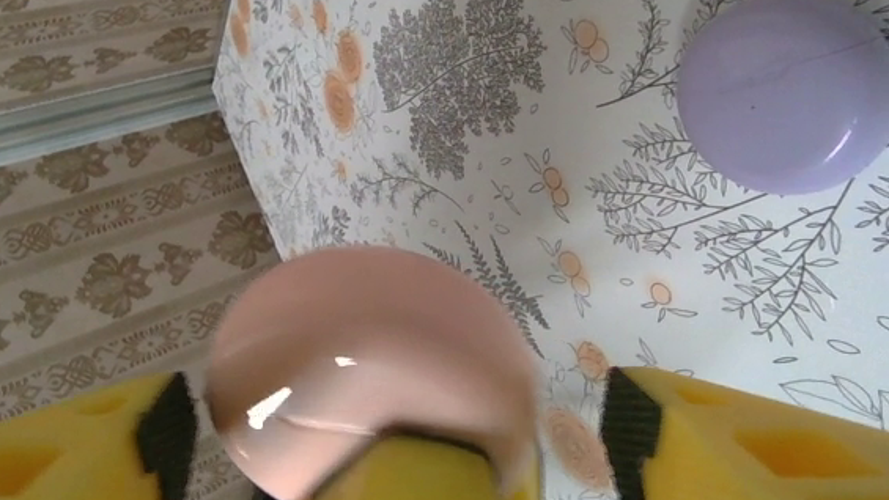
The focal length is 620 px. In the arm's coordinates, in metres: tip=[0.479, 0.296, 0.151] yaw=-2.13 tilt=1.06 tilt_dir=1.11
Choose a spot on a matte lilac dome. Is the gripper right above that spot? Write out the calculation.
Matte lilac dome: at (785, 77)
Where the gripper would land: (401, 398)
Error right in the image ≈ -0.013 m (as if seen from straight overhead; perspective puts the point's pixel right of the landing spot)
Error up in the image ≈ 0.023 m
Image right, in the arm's axes = (cos(yaw), sin(yaw)) = (cos(-2.13), sin(-2.13)) = (-0.531, -0.848)
Image up, in the arm's axes = (-sin(yaw), cos(yaw)) = (0.848, -0.531)
Move = error right · image right + error up · image up = -0.013 · (-0.531, -0.848) + 0.023 · (0.848, -0.531) = (0.026, -0.001) m
New position = tip + move = (0.479, 0.296) + (0.026, -0.001) = (0.505, 0.295) m
Distance to move = √(0.026² + (-0.001)²) = 0.026 m
Lined up (within 0.02 m)? 0.026 ≥ 0.02, so no
